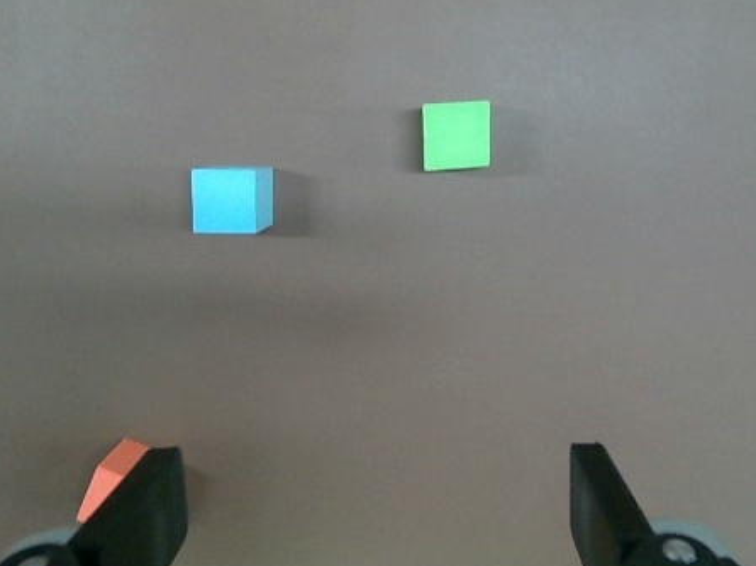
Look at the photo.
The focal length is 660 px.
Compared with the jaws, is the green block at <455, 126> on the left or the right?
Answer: Right
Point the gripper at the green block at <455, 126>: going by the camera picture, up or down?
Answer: Up
